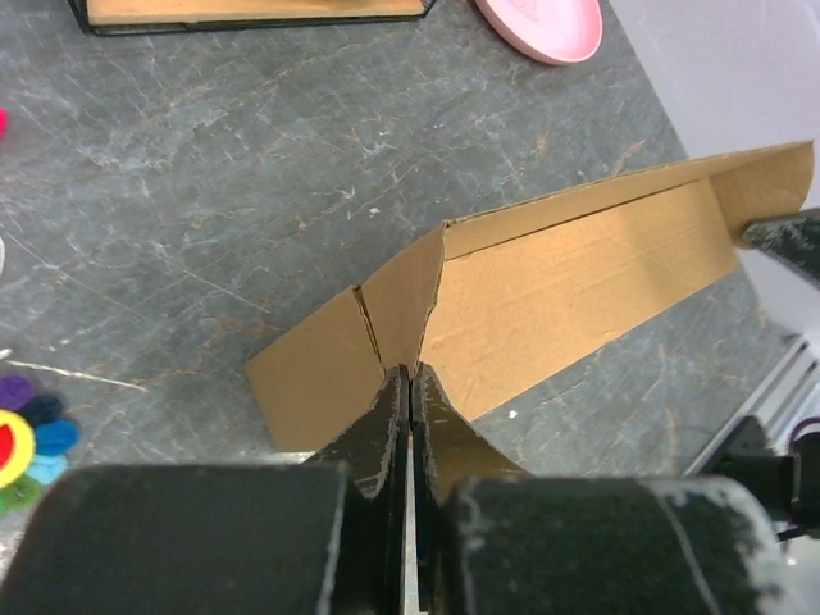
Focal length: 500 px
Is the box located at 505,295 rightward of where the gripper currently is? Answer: Yep.
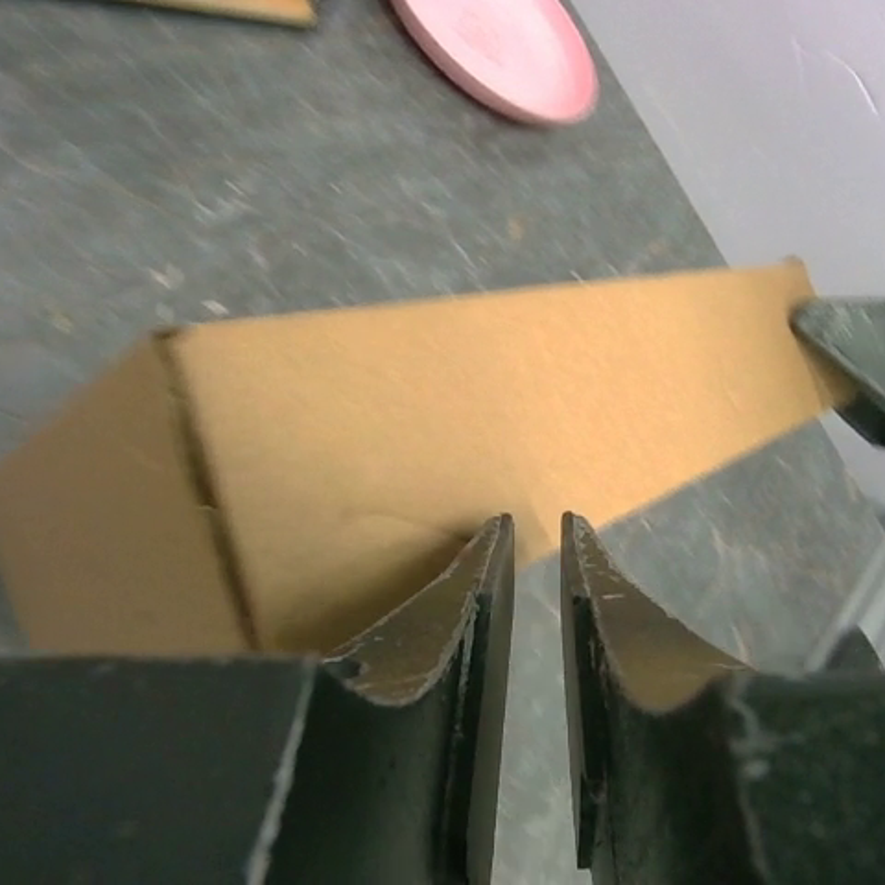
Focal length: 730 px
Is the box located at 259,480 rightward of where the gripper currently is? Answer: Nope.
